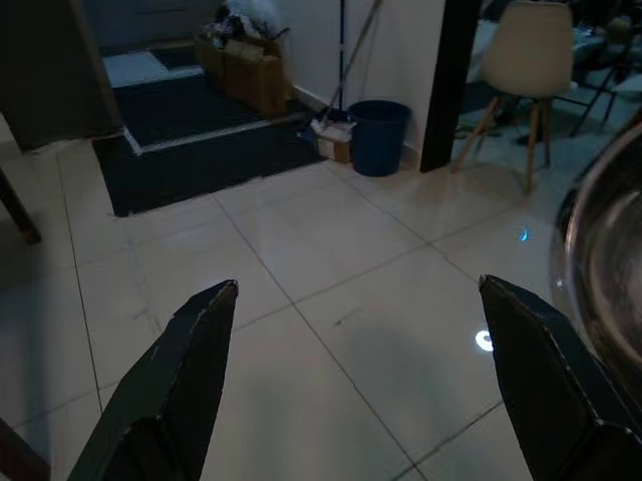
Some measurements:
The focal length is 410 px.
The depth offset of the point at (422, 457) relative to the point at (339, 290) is -38.3 cm.
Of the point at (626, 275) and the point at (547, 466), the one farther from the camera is the point at (626, 275).
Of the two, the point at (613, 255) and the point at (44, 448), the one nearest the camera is the point at (613, 255).
